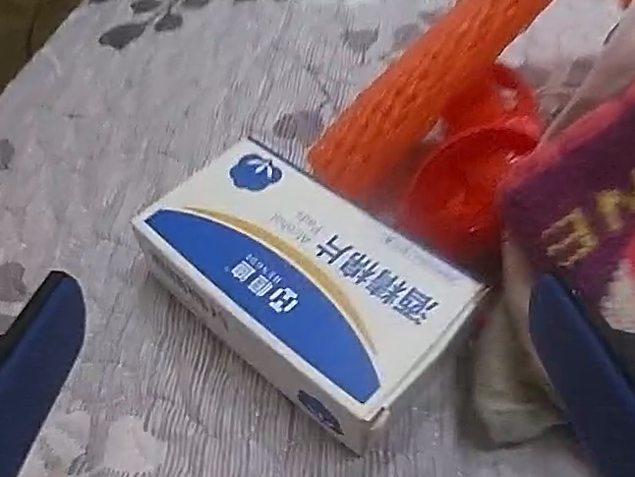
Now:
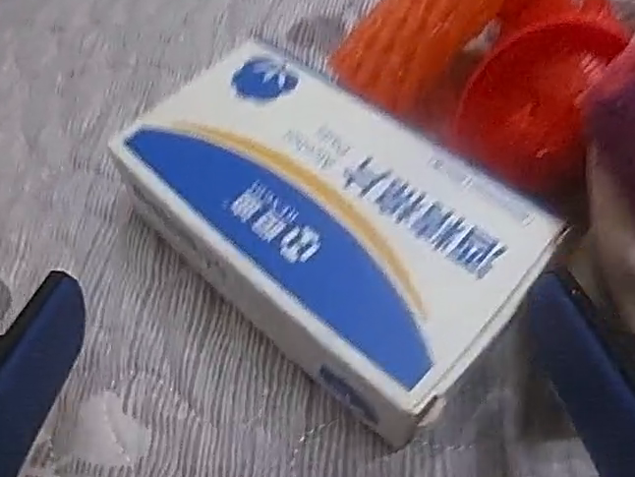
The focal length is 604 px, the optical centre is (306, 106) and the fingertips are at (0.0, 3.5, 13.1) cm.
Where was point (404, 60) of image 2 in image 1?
[364, 159]
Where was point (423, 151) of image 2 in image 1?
[377, 230]
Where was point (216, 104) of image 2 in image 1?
[217, 192]
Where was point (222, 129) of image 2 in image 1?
[222, 212]
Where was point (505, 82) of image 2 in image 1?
[444, 175]
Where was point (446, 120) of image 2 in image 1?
[397, 204]
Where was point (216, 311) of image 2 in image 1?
[218, 352]
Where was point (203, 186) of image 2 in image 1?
[208, 255]
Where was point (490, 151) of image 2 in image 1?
[430, 229]
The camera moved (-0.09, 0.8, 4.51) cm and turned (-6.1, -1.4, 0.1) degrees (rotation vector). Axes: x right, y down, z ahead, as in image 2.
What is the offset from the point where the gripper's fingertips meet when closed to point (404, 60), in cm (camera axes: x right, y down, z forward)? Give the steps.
Same point in image 1: (364, 159)
Lens distortion: small
Corrected for the turn = (364, 159) rotated by (6.1, 1.4, -0.1) degrees = (379, 94)
Disparity in y = 94 - 60 = 34 px
Pixels from centre = 94 - 106 = -12 px
Depth = (focal length * move down - pixels from centre * move ahead) / disparity = (604 * 0.8 - (-12) * 4.51) / 34 = (483.2 - (-54.12)) / 34 = 537.32 / 34 = 15.8 cm
Right of the camera = (x - centre x) * depth / focal length = (404 - 306) * 15.8 / 604 = 2.6 cm
Down from the camera = (y - centre y) * depth / focal length = (60 - 106) * 15.8 / 604 = -1.2 cm
From the fingertips = (right, down, depth) - fingertips = (2.6, -1.2, 15.8) - (0.0, 3.5, 13.1) = (2.6, -4.7, 2.7) cm
Would the fingertips close on that exact spot? no
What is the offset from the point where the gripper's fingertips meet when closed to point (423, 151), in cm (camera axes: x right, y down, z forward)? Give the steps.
Same point in image 1: (377, 230)
Lens distortion: small
Corrected for the turn = (377, 230) rotated by (6.1, 1.4, -0.1) degrees = (391, 164)
Disparity in x = 391 - 423 = -32 px
Pixels from centre = 391 - 306 = 85 px
Depth = (focal length * move right - pixels from centre * move ahead) / disparity = (604 * (-0.09) - 85 * 4.51) / (-32) = (-54.36 - 383.35) / (-32) = -437.71 / (-32) = 13.7 cm
Right of the camera = (x - centre x) * depth / focal length = (423 - 306) * 13.7 / 604 = 2.7 cm
Down from the camera = (y - centre y) * depth / focal length = (151 - 106) * 13.7 / 604 = 1.0 cm
From the fingertips = (right, down, depth) - fingertips = (2.7, 1.0, 13.7) - (0.0, 3.5, 13.1) = (2.7, -2.5, 0.6) cm
Would the fingertips close on that exact spot? no
